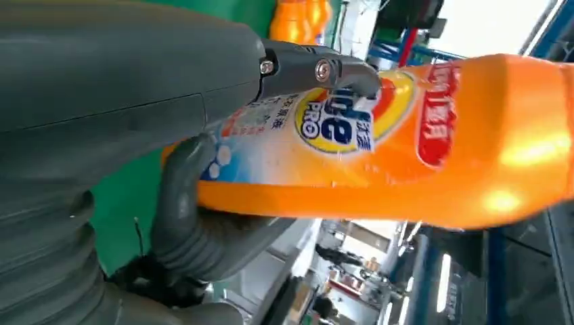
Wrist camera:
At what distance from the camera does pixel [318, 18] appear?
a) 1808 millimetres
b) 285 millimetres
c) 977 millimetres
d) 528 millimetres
d
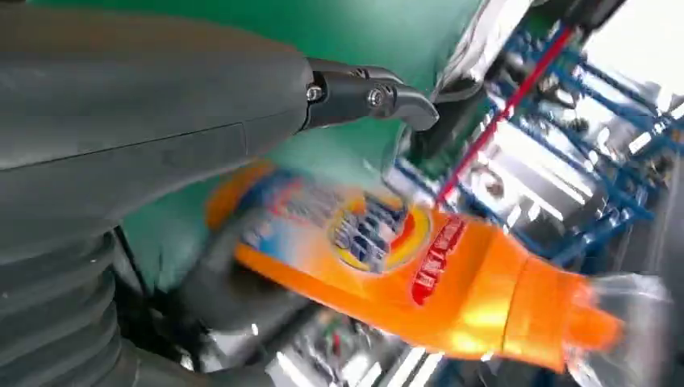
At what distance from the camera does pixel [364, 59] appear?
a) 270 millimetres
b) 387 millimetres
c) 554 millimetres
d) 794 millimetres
c
